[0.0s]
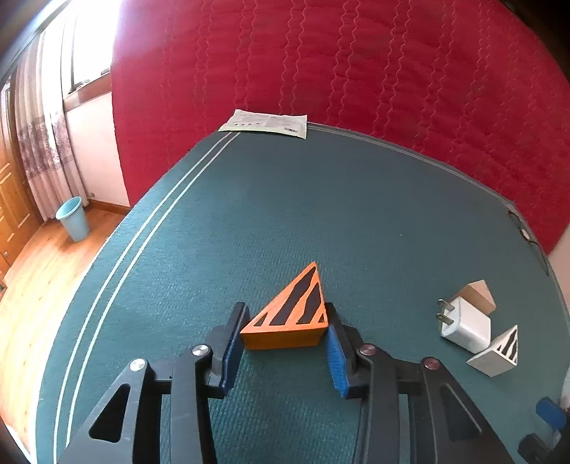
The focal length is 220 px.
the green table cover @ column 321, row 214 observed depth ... 197 mm
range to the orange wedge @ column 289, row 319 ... 100 mm
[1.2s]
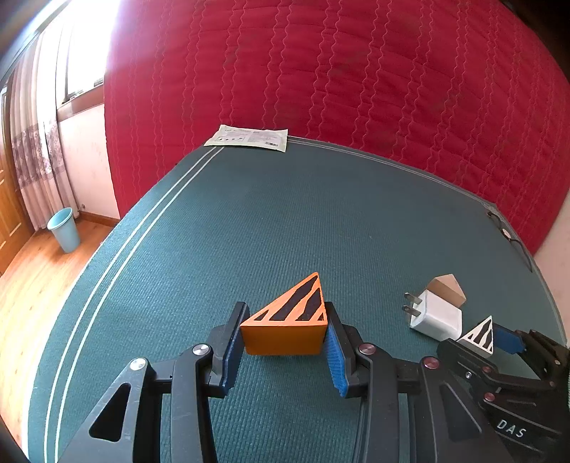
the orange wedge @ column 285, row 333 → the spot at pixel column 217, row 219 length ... 143 mm
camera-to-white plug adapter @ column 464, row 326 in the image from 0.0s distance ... 107 mm
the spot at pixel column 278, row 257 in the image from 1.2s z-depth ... 182 mm
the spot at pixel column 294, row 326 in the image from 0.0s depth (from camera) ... 97 mm
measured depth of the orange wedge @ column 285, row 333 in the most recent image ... 98 mm
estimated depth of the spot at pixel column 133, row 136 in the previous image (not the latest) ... 463 mm
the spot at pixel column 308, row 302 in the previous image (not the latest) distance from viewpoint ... 107 mm
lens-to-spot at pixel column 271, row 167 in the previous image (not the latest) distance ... 245 mm
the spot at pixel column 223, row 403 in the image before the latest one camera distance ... 92 mm
